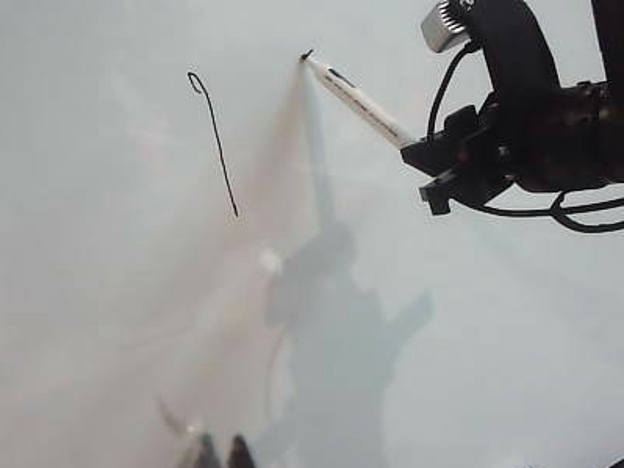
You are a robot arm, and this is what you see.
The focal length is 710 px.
Q1. you're the gripper. is the whiteboard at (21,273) less than 23 cm from your fingertips? Answer yes or no.
A1. No

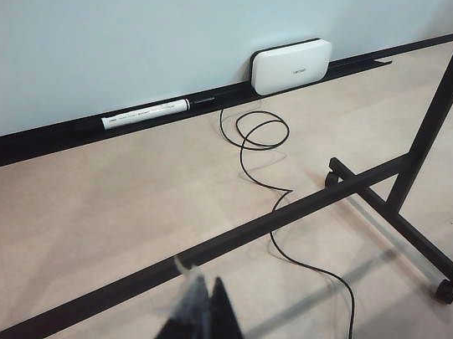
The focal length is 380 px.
Q2. you're the gripper. is the whiteboard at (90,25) less than 20 cm from your fingertips? Answer yes or no.
A2. No

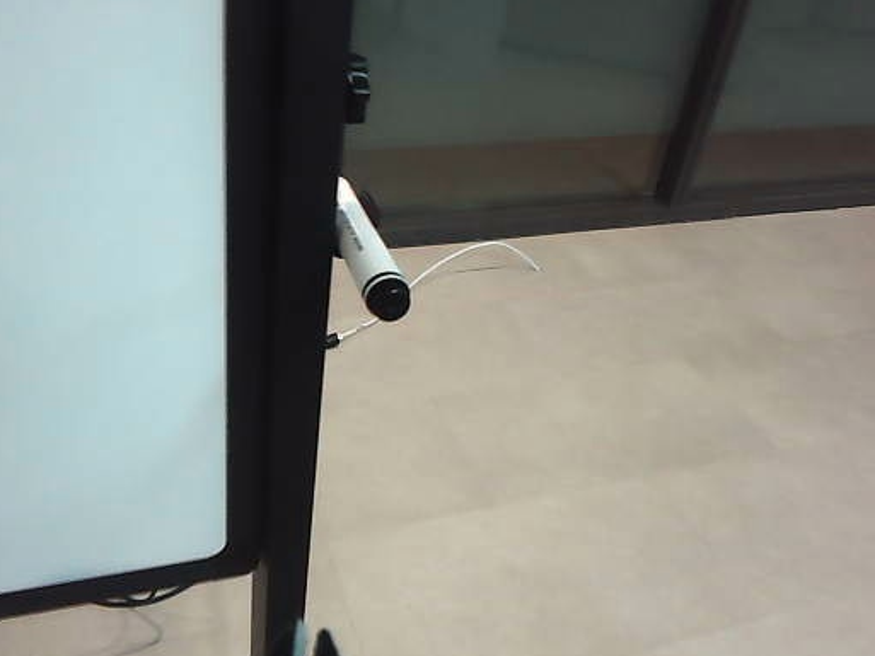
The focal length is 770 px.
Q3. you're the gripper. is the whiteboard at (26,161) less than 12 cm from your fingertips? Answer yes or no.
A3. No

